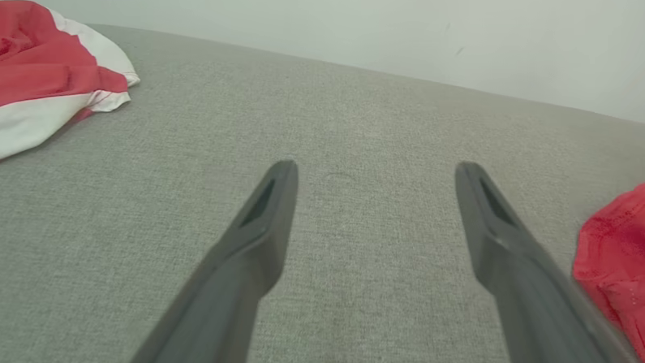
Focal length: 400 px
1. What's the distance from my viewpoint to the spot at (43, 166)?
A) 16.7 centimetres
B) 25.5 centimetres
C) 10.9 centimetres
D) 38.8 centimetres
B
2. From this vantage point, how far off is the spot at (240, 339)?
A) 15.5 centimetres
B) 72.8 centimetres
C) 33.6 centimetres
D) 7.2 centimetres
D
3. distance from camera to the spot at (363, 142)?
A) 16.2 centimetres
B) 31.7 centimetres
B
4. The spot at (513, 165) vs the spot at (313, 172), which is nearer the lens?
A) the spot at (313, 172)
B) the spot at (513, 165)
A
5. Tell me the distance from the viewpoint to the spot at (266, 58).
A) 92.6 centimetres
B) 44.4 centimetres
B
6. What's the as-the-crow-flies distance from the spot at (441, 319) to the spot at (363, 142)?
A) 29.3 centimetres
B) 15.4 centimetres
B
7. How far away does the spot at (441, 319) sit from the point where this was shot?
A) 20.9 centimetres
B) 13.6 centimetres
A
